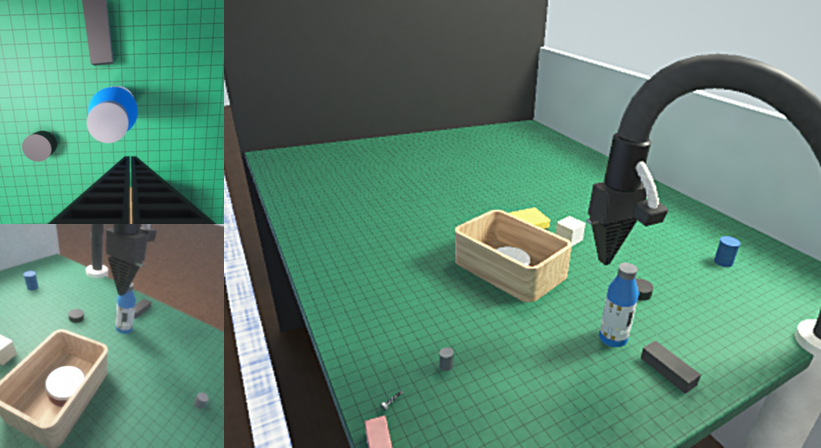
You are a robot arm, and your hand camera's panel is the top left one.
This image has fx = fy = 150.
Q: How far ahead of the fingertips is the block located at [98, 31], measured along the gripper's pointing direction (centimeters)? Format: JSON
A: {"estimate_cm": 11.0}
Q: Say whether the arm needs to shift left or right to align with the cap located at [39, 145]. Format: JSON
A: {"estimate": "left"}
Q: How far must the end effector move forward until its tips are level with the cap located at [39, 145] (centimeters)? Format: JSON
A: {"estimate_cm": 11.6}
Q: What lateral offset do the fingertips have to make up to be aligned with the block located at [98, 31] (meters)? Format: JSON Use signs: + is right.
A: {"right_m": -0.045}
